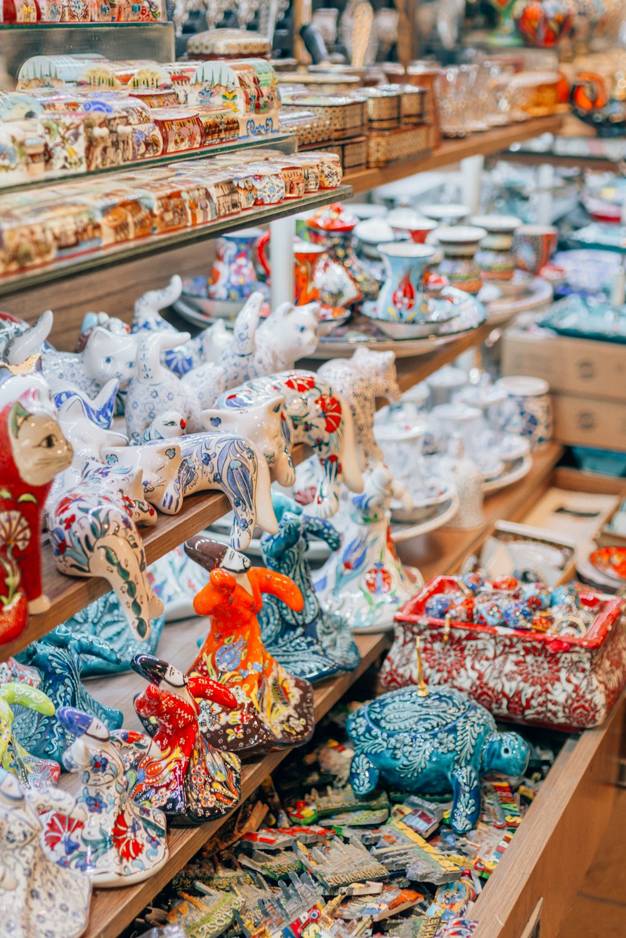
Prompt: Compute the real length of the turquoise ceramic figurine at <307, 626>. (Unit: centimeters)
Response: Roughly 15.0 cm.

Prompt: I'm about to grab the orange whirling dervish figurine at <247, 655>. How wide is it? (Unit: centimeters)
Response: Close to 9.2 cm.

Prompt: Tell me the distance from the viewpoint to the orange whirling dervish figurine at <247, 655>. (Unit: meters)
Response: The orange whirling dervish figurine at <247, 655> sits about 1.142 m away.

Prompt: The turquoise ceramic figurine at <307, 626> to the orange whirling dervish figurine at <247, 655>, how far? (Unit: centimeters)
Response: They're about 12.1 cm apart.

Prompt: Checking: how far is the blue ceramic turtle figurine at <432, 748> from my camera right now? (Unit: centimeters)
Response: Approximately 118.2 cm.

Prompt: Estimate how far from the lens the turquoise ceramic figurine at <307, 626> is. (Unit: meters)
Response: Its depth is about 1.254 m.

